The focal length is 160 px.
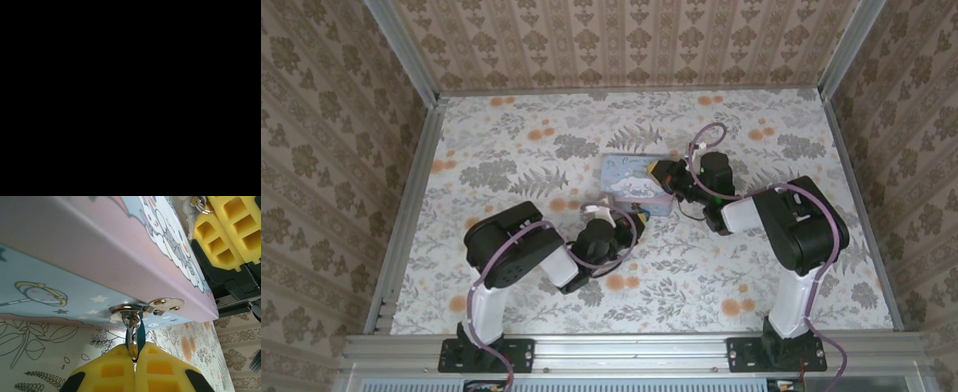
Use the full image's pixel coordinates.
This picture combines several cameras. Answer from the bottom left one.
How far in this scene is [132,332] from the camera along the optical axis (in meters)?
0.074

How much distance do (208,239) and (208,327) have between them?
0.414 meters

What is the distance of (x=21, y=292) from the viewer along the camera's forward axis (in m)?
0.051

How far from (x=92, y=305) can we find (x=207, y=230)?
97 millimetres

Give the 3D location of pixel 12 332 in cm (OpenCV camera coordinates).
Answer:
(-5.6, 1.8, 7.4)

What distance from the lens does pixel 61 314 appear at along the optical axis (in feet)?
0.241

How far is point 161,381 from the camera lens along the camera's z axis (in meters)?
0.058

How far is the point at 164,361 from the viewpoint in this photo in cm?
7.1

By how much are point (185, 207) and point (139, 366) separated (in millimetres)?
104

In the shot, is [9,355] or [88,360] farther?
[88,360]

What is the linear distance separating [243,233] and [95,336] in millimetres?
117

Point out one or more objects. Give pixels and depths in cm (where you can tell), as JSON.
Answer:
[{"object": "metal hasp", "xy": [163, 304]}, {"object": "shiny metal latch", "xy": [147, 307], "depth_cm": 6.9}, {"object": "tin", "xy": [61, 241], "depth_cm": 3.5}]

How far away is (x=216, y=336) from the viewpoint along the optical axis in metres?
0.515

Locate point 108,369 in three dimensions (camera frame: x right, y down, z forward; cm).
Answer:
(-1.0, 3.4, 7.1)

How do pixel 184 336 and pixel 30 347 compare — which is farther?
pixel 184 336

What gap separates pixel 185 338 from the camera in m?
0.268

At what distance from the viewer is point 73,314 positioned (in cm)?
7.5

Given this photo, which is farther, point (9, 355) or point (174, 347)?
point (174, 347)
